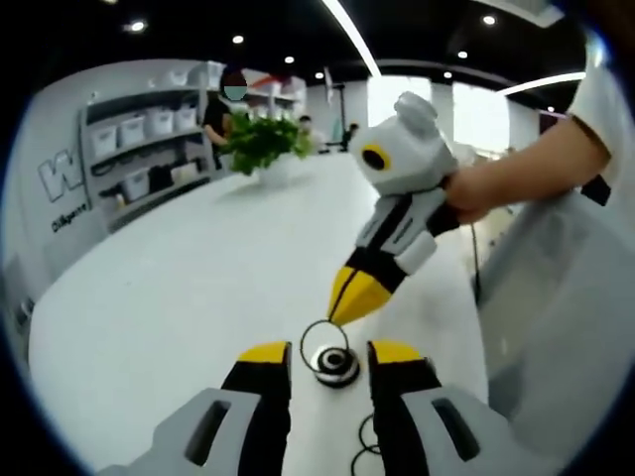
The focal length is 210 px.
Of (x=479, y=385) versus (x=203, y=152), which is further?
(x=203, y=152)

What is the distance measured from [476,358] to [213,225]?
601 mm

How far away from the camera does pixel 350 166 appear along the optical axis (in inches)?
43.21

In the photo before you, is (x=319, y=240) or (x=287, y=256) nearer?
(x=287, y=256)

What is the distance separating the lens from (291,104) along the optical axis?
3616mm

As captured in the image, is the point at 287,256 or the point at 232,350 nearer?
the point at 232,350

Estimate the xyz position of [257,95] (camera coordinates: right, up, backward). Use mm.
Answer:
(-1029, 2277, -2547)

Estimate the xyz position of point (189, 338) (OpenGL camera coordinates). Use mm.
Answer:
(-167, -118, -202)

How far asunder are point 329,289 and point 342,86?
211.1 centimetres

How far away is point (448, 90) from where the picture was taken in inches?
130.82

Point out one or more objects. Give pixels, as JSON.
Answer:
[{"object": "ring", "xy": [319, 337]}]

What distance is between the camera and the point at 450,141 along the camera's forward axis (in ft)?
12.814

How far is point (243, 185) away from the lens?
88.5 centimetres

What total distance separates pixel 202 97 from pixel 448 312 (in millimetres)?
2689

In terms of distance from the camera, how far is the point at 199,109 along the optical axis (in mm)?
1731

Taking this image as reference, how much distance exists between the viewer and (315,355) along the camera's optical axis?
172mm

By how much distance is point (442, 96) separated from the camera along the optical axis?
3489 mm

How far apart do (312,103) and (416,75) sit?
2699 mm
